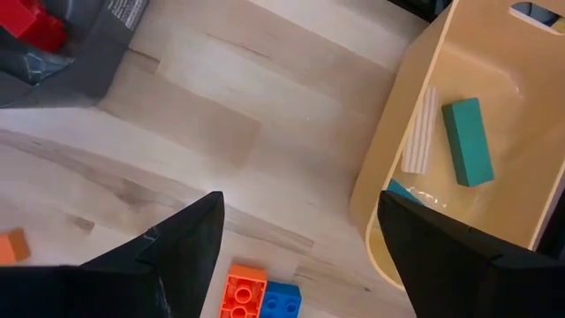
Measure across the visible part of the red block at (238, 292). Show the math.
True size ≈ 3.2 cm
Opposite edges: (224, 290), (262, 298)
Size in the image = √((262 - 224)² + (298 - 290)²) = 39 px
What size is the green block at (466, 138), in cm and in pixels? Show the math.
True size ≈ 7.2 cm
Opposite edges: (459, 102), (476, 185)
Size in the image = √((476 - 459)² + (185 - 102)²) = 85 px
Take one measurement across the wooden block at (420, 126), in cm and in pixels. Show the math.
True size ≈ 7.0 cm
Opposite edges: (413, 172), (427, 89)
Size in the image = √((427 - 413)² + (172 - 89)²) = 84 px
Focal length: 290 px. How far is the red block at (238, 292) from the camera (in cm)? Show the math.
Distance = focal length · true size / size in the image = 290 · 3.2 / 39 = 23.8 cm
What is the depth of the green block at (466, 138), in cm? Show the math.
Distance = focal length · true size / size in the image = 290 · 7.2 / 85 = 24.6 cm
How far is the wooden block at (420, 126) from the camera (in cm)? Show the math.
Distance = focal length · true size / size in the image = 290 · 7.0 / 84 = 24.2 cm
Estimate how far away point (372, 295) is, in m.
0.260
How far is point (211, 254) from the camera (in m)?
0.089
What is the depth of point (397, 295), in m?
0.262
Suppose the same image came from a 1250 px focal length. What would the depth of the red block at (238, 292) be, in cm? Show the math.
Distance = focal length · true size / size in the image = 1250 · 3.2 / 39 = 102.6 cm
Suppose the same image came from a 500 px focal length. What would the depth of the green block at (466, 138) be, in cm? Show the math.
Distance = focal length · true size / size in the image = 500 · 7.2 / 85 = 42.4 cm
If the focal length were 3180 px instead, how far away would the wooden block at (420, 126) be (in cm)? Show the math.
Distance = focal length · true size / size in the image = 3180 · 7.0 / 84 = 265.0 cm
